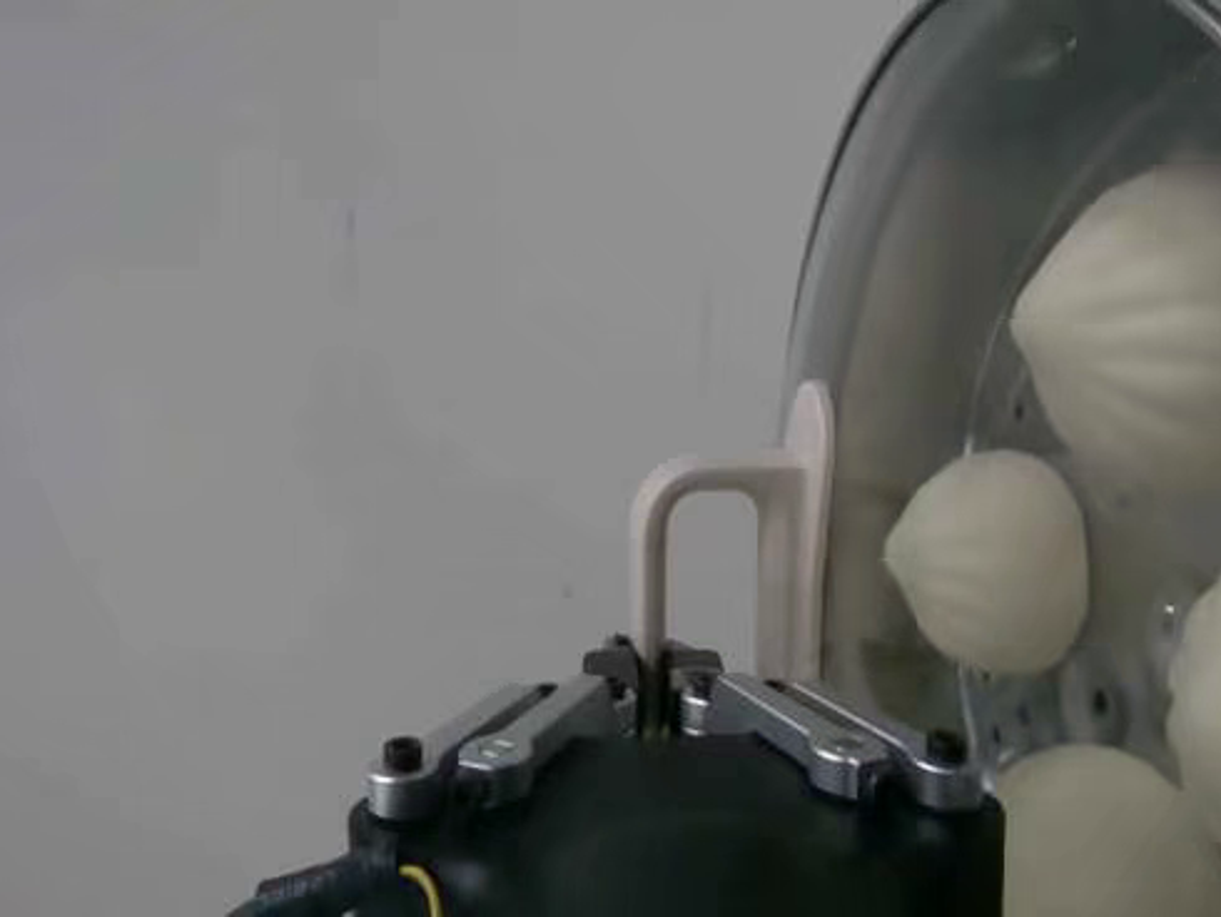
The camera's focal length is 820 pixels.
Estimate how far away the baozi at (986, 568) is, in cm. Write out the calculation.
True size ≈ 7.1 cm
Edge pixels: (986, 452), (986, 669)
Size in the image = 669 - 452 = 217 px
Distance = focal length × true size / size in the image = 820 × 7.1 / 217 = 26.8 cm
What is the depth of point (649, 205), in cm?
49.1
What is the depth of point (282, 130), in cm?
48.7
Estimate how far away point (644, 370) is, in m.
0.503
